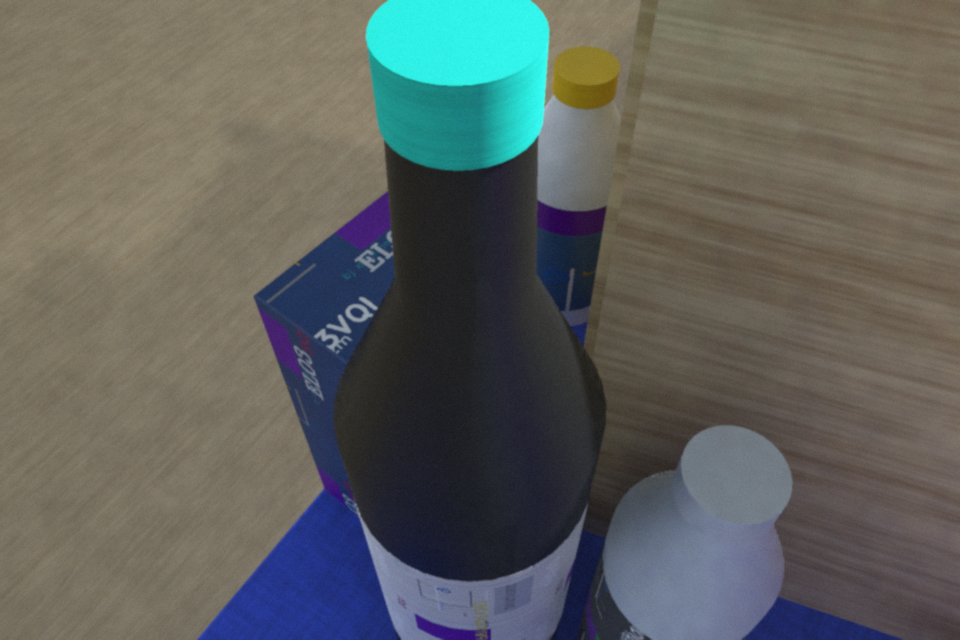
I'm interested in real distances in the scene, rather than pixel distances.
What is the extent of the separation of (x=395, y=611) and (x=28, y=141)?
194.4cm

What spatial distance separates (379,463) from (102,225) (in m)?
1.694

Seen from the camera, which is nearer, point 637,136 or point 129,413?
point 637,136

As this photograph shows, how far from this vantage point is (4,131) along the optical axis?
187.5 centimetres

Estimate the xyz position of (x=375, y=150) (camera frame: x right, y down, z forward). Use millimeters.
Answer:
(-241, -391, 1823)

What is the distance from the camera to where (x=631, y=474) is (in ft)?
1.093

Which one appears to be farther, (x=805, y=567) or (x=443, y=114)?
(x=805, y=567)

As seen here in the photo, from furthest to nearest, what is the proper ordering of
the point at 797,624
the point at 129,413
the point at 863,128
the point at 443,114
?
the point at 129,413 > the point at 797,624 > the point at 863,128 > the point at 443,114

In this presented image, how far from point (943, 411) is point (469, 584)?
0.151 metres

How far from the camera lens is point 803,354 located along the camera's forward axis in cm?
24.1

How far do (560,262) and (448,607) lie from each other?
0.730ft

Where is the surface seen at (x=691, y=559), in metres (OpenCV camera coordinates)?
(0.062, 0.070, 0.230)

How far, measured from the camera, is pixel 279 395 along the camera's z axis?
141.8 centimetres

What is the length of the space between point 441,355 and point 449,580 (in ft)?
0.280

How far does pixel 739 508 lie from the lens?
21.1 cm

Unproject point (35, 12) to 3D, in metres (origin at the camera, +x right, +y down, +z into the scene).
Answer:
(-1.232, -0.852, 2.188)

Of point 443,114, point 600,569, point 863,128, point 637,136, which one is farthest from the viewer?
point 600,569

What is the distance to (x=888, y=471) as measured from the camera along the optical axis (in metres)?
0.270

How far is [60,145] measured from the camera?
1842 millimetres

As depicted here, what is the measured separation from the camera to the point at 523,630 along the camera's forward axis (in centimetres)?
27.7

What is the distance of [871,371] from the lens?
236 mm

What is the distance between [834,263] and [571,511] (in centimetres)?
9.7
